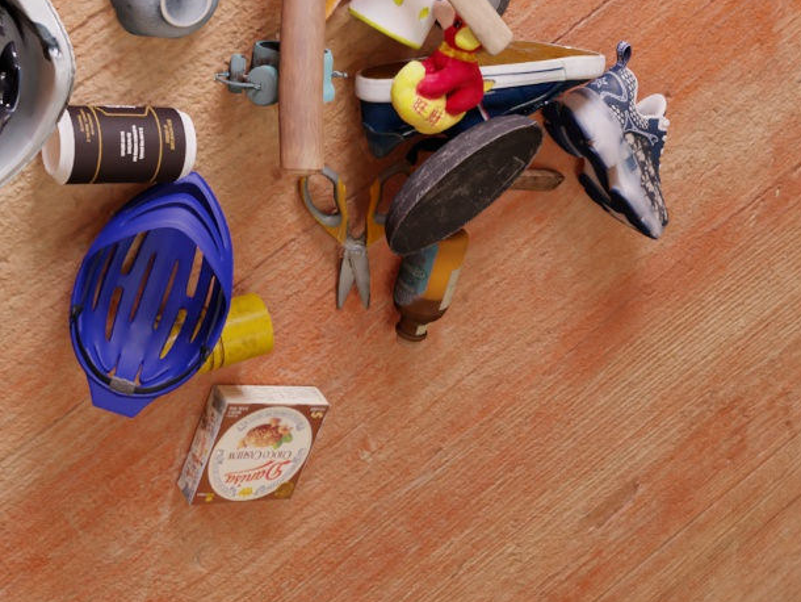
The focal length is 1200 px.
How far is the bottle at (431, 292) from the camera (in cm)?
140.7
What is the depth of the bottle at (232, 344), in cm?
127.6
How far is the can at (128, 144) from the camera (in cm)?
111.3
